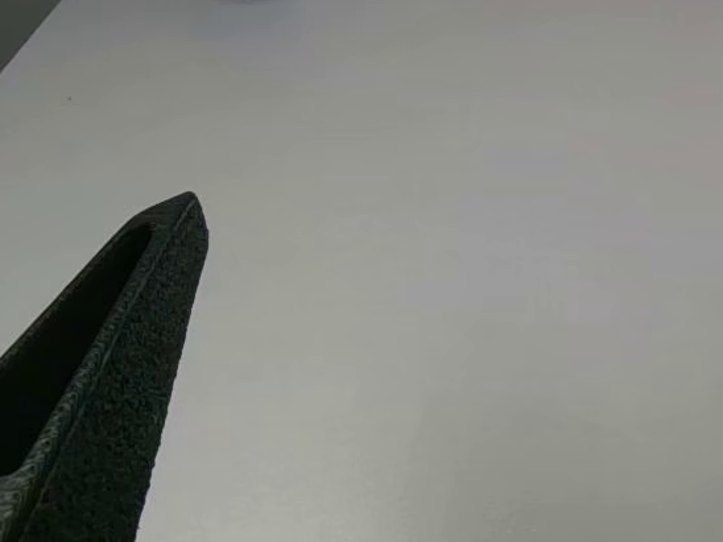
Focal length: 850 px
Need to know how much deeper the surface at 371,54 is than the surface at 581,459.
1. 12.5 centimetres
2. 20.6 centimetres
2
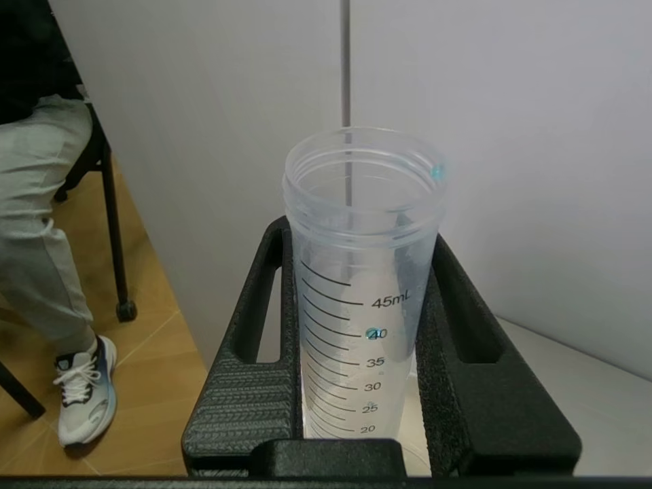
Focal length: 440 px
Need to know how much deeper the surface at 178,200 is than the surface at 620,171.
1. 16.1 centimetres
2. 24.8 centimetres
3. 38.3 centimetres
3
